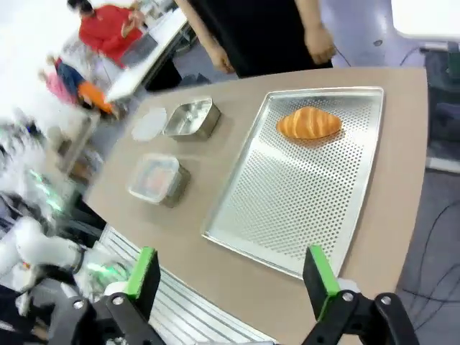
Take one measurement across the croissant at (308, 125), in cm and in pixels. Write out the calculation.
Actual size ≈ 6.7 cm
Opposite edges: (308, 106), (308, 139)
Size in the image = 139 - 106 = 33 px
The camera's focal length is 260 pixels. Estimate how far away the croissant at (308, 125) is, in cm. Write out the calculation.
Depth = focal length · actual size / size in the image = 260 · 6.7 / 33 = 52.8 cm
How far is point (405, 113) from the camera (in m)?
0.42
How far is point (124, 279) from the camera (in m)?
0.86
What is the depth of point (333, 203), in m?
0.43
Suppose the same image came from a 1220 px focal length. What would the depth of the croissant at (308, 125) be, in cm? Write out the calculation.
Depth = focal length · actual size / size in the image = 1220 · 6.7 / 33 = 247.7 cm
